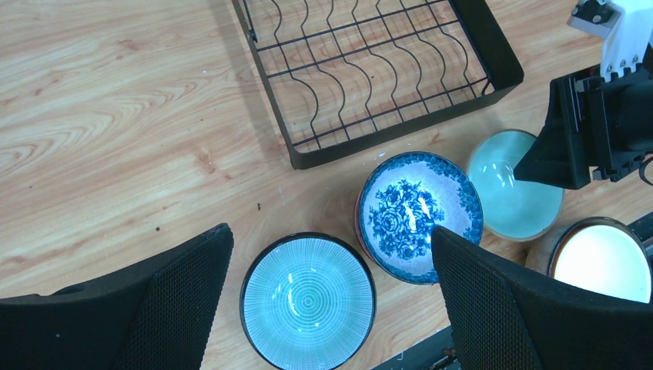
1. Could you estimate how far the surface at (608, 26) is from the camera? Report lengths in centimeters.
26.4
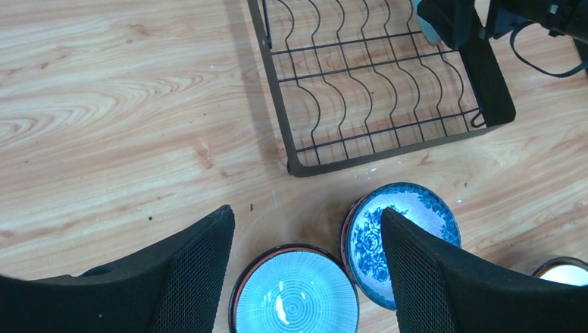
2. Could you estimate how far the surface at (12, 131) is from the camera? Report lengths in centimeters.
36.6
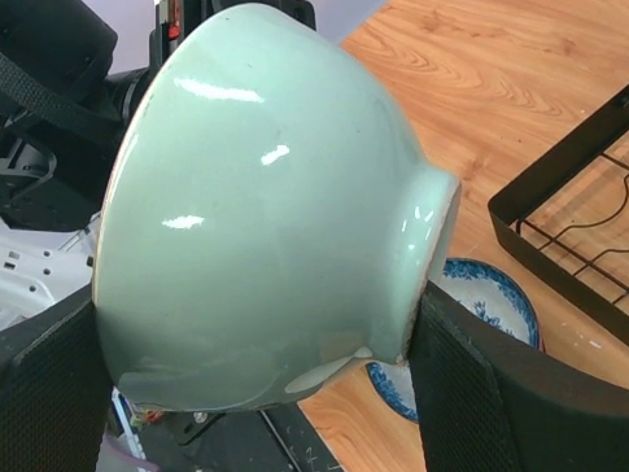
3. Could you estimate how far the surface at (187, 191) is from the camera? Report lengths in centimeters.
11.2
